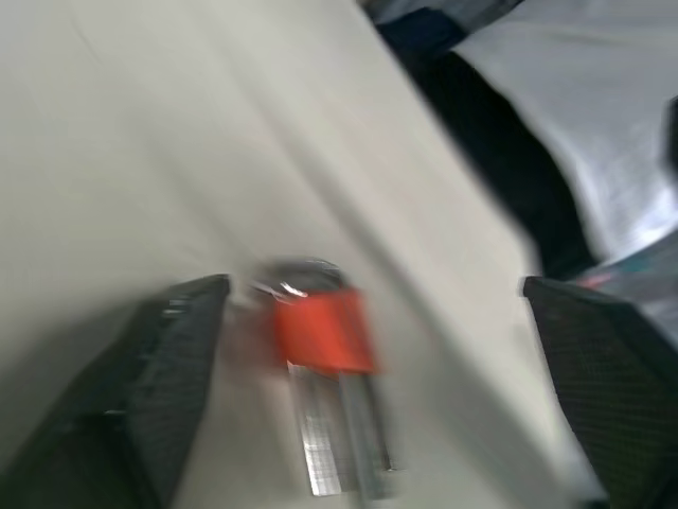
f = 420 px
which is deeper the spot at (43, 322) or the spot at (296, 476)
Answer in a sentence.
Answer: Of the two, the spot at (43, 322) and the spot at (296, 476), the farther is the spot at (296, 476).
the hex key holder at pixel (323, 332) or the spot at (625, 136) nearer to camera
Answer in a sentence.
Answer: Of the hex key holder at pixel (323, 332) and the spot at (625, 136), nearest the camera position is the hex key holder at pixel (323, 332).
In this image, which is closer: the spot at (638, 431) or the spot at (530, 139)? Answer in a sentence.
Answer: From the camera's viewpoint, the closer of the spot at (638, 431) and the spot at (530, 139) is the spot at (638, 431).
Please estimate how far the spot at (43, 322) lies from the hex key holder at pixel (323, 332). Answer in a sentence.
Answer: Taking depth into account, the spot at (43, 322) and the hex key holder at pixel (323, 332) are 6 cm apart.
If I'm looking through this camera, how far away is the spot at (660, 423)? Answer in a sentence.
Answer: In camera coordinates, the spot at (660, 423) has a depth of 6 cm.
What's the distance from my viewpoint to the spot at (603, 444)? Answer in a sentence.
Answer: The spot at (603, 444) is at a depth of 7 cm.
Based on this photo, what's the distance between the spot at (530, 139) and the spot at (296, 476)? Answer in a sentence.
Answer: The direct distance between the spot at (530, 139) and the spot at (296, 476) works out to 53 cm.
